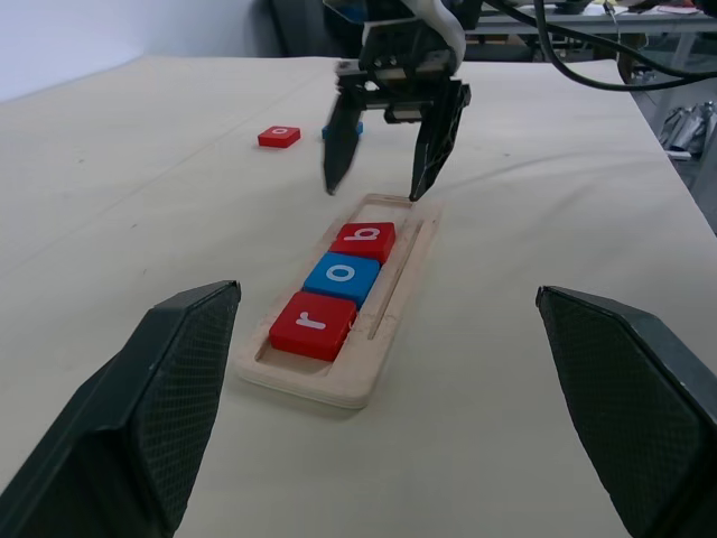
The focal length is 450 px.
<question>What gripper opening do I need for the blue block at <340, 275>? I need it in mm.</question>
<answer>32mm</answer>
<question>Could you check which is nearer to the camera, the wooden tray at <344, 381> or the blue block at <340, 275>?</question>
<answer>The wooden tray</answer>
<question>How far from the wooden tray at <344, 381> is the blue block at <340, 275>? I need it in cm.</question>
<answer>6.4cm</answer>
